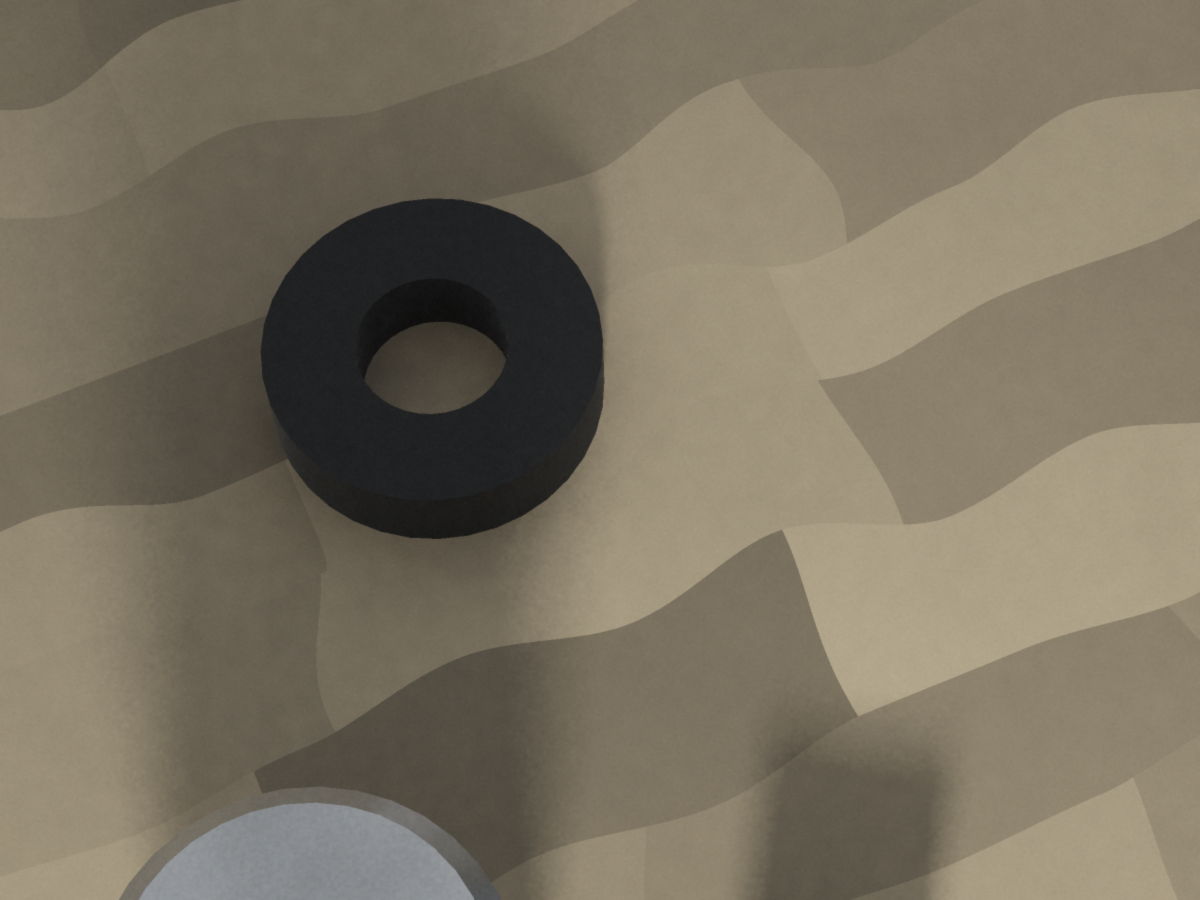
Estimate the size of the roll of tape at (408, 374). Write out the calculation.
True span ~ 7.0 cm
Opposite edges: (272, 411), (600, 324)
Apparent span = sqrt((600 - 272)**2 + (411 - 324)**2) = 339 px
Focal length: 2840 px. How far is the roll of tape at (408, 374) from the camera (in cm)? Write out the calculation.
Distance = focal length * true span / apparent span = 2840 * 7.0 / 339 = 58.6 cm
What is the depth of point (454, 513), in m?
0.58
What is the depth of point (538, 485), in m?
0.59
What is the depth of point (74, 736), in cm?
57.5
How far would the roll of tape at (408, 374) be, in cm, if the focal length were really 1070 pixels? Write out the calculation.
Distance = focal length * true span / apparent span = 1070 * 7.0 / 339 = 22.1 cm
